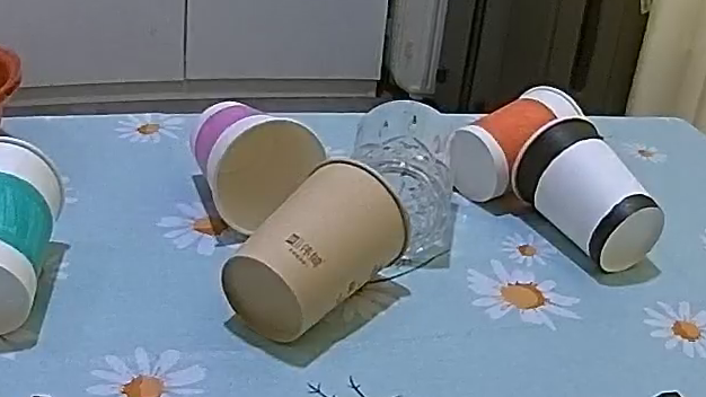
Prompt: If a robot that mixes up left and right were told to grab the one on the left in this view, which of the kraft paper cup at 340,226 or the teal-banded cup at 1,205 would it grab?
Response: The kraft paper cup

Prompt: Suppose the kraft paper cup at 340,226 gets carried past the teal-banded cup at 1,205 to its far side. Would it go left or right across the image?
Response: Left

